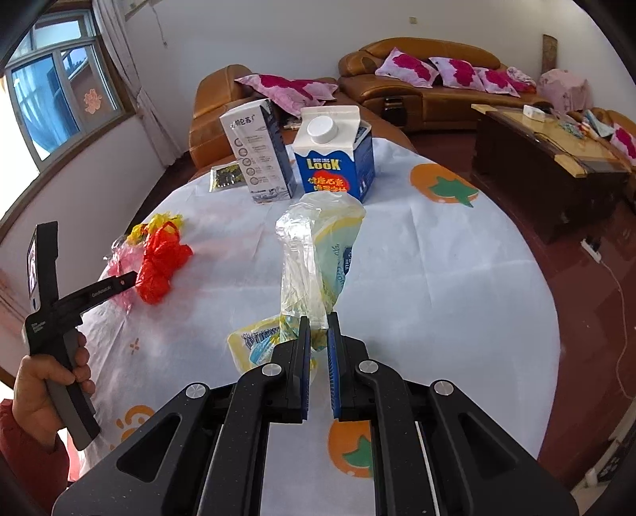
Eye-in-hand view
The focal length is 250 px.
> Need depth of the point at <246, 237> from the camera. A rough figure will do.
0.28 m
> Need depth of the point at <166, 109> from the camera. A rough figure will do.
1.84 m
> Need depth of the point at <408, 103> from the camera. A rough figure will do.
1.44 m
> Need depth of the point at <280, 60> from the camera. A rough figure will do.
1.82 m
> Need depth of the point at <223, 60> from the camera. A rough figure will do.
1.68 m
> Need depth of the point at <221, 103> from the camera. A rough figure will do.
1.08 m
